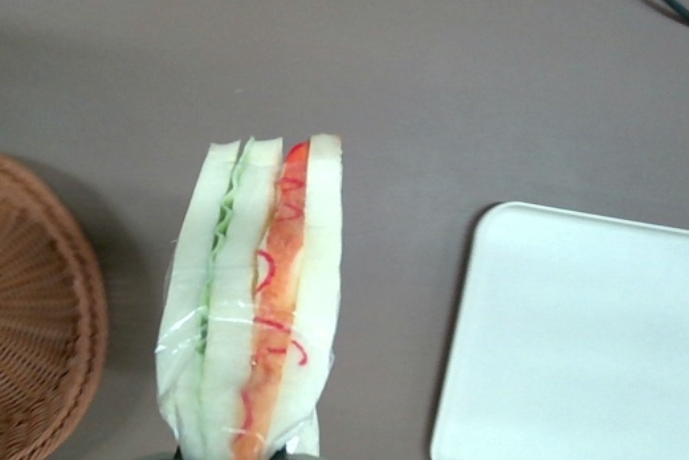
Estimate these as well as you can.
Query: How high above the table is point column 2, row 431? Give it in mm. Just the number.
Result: 22
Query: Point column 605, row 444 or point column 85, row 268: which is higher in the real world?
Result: point column 85, row 268
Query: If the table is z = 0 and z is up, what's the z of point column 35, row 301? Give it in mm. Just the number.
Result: 18
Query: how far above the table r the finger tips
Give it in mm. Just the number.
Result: 300
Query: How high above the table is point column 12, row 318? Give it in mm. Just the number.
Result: 18
